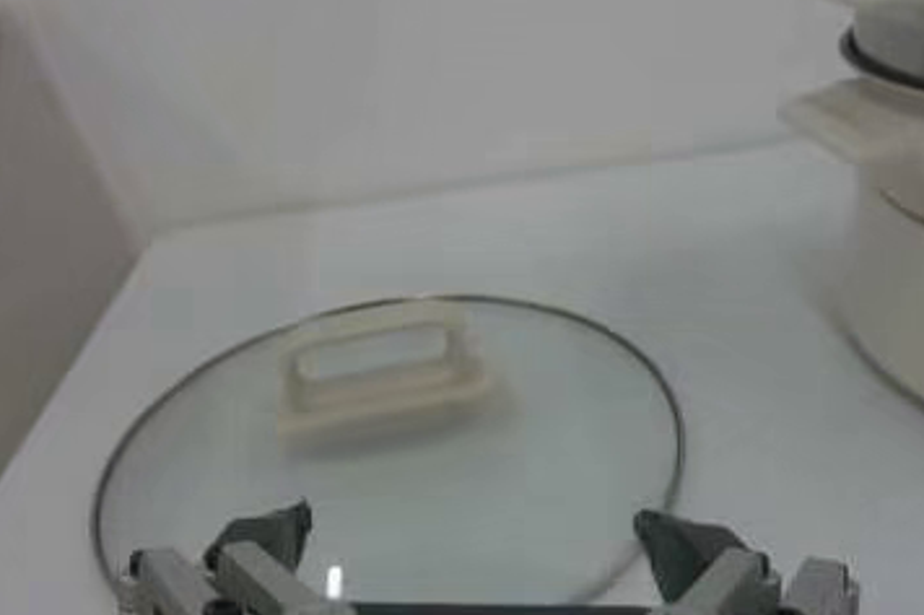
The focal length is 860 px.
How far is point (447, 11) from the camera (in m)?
0.66
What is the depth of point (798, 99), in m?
0.39
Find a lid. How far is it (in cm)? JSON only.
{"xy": [463, 419], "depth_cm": 42.7}
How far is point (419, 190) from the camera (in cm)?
72.1
